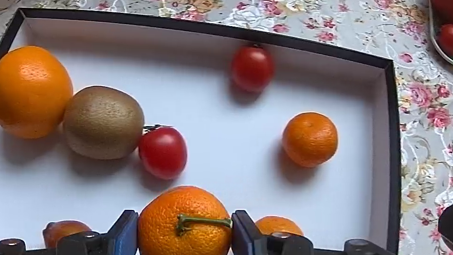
Sharing only one half of the picture, left or right, which half would mostly leave out the kiwi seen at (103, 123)? Answer: Right.
Turning the photo upside down by spinning it 180 degrees, on which side would the kiwi appear, right or left? Answer: Right.
